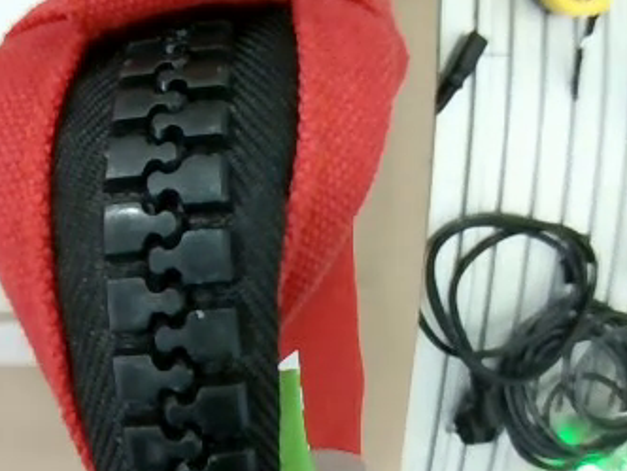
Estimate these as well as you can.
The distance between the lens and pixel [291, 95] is 7.7 cm.
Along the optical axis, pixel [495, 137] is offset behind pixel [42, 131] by 43.8 cm.
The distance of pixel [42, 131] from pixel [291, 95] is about 2.9 cm.
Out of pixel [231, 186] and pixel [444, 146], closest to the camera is pixel [231, 186].
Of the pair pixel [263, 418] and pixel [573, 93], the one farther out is pixel [573, 93].
